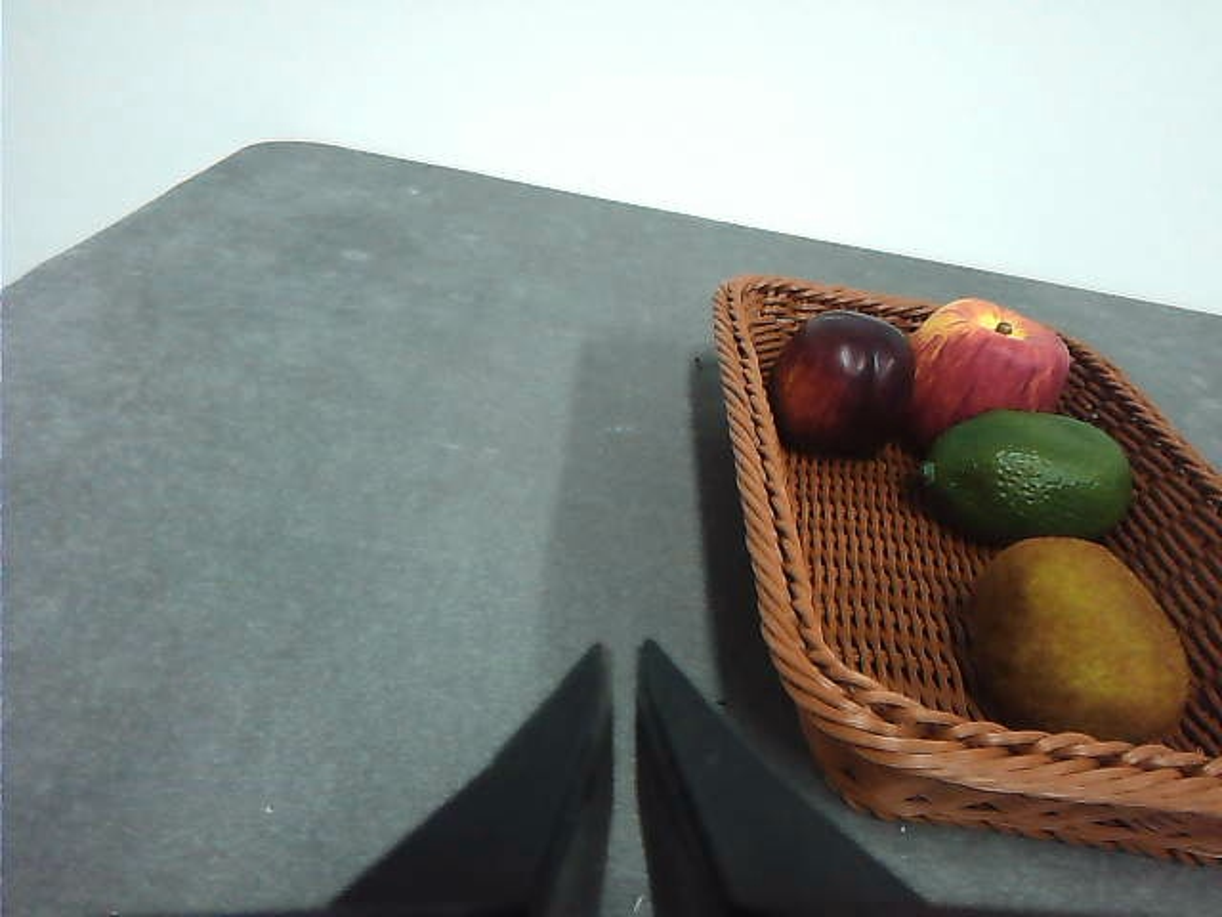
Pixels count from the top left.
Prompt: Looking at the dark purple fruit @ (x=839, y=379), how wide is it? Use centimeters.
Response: About 6.1 cm across.

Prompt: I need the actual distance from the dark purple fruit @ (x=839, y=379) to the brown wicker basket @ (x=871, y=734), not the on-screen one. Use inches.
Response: About 7.7 in apart.

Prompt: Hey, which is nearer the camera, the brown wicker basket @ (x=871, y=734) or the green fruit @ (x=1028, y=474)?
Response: the brown wicker basket

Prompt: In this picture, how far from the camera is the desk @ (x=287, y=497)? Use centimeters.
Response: Roughly 31.5 cm from the viewpoint.

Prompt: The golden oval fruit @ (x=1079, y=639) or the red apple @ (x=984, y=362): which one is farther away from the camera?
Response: The red apple, by depth.

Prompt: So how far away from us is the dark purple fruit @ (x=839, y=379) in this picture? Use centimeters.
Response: Looks like 36.6 cm.

